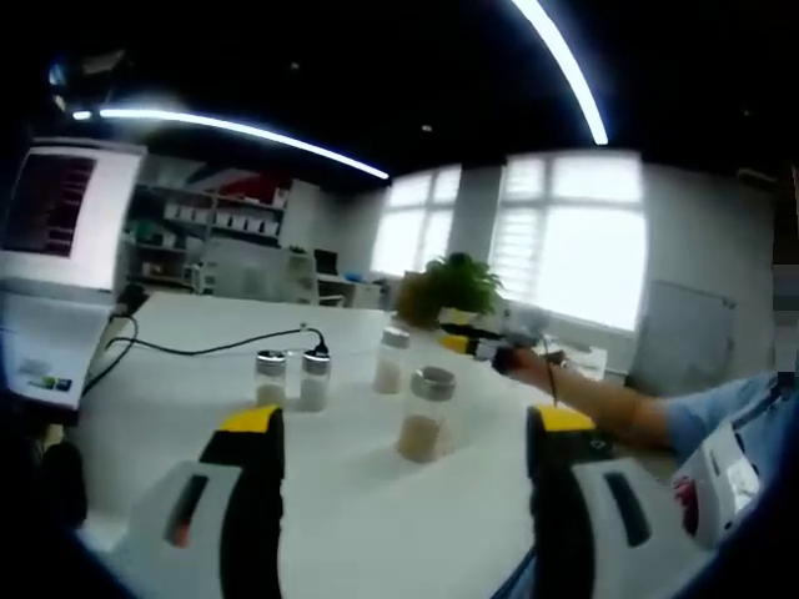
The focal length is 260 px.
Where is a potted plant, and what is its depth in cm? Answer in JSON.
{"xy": [456, 281], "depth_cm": 110.0}
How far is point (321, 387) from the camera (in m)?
0.370
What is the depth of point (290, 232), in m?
4.620
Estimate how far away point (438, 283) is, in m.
1.136
